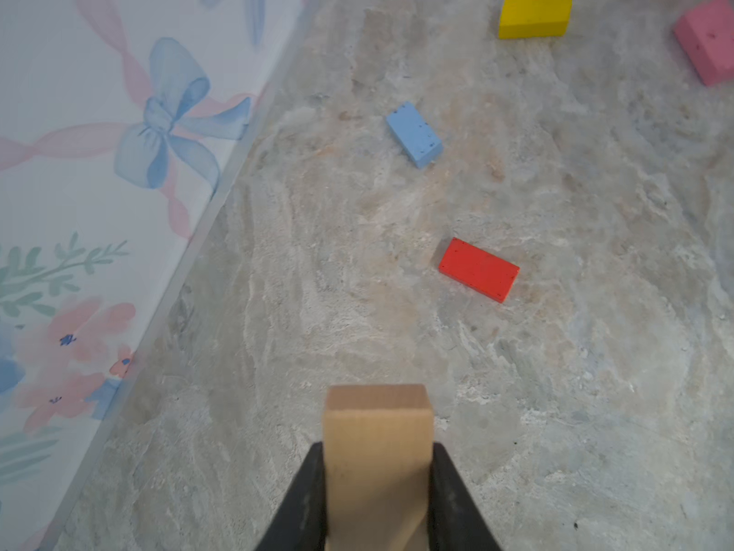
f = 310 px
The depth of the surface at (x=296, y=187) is thirty-five centimetres.
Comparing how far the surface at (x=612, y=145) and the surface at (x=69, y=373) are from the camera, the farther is the surface at (x=69, y=373).
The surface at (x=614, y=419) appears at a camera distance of twenty-two centimetres.
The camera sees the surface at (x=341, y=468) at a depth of eight centimetres.
